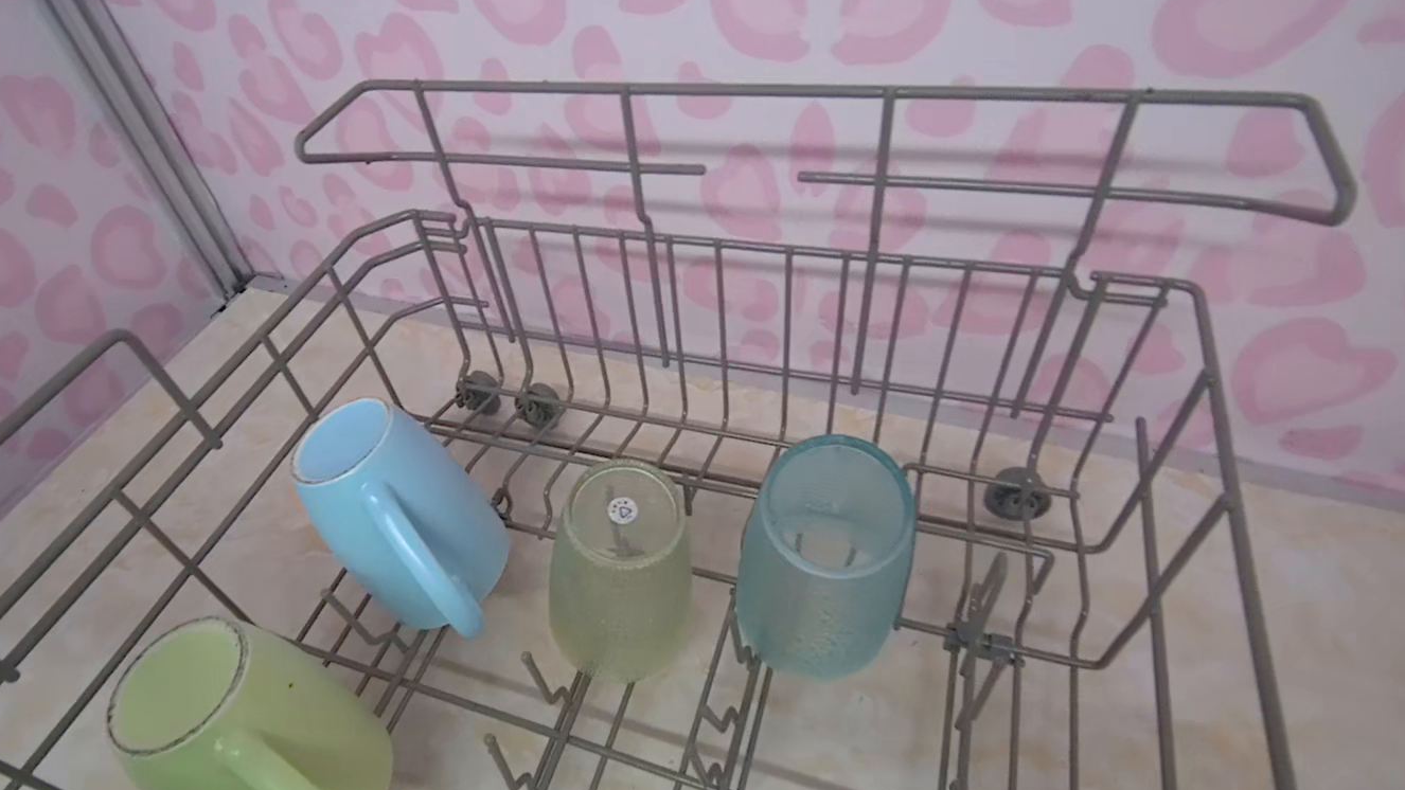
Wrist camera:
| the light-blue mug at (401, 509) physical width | 0.074m |
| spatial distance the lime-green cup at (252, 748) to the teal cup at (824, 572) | 0.225m |
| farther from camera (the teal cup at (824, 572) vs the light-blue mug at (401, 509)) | The light-blue mug |
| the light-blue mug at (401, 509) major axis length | 0.121m |
